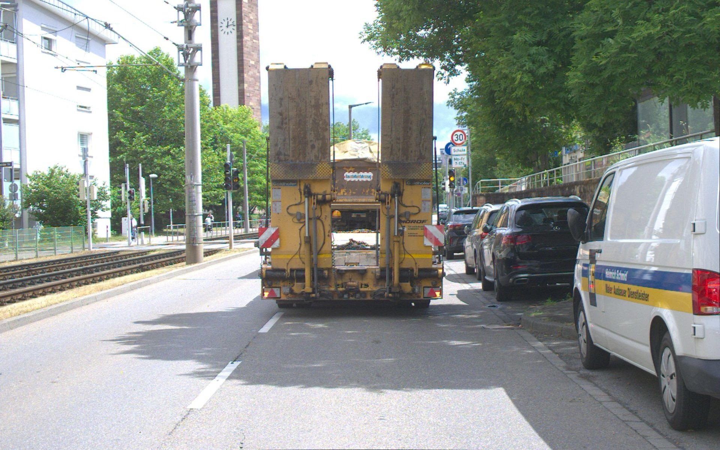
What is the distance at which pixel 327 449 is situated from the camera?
8.32 meters

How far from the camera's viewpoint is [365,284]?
57.9 feet

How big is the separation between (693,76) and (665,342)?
150 inches

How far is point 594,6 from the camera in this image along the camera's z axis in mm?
13940

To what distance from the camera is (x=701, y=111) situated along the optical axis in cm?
1199

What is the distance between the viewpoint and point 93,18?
75136mm

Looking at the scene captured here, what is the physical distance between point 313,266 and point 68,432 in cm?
867

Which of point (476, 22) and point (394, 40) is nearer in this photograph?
point (476, 22)

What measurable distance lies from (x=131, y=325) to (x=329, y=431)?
8743 mm

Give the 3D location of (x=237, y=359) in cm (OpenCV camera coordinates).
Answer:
(-125, 143, 1334)

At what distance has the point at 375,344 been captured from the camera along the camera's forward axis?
48.3 feet

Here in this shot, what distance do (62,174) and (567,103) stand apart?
201 ft

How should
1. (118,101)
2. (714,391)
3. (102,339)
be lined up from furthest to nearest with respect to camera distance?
(118,101) → (102,339) → (714,391)

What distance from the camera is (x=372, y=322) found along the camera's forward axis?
695 inches

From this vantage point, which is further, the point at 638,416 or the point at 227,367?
the point at 227,367

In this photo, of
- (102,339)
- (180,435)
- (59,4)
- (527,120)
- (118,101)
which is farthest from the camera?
(118,101)

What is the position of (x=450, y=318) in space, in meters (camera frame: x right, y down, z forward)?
(1.28, 1.35, 17.69)

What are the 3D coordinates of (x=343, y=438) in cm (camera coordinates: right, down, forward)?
(-9, 146, 865)

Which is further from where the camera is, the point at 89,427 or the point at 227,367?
the point at 227,367

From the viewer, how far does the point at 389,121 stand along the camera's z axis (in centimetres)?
1721

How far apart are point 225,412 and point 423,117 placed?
823 centimetres

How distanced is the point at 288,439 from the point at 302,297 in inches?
351

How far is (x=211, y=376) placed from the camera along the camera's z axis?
1195cm
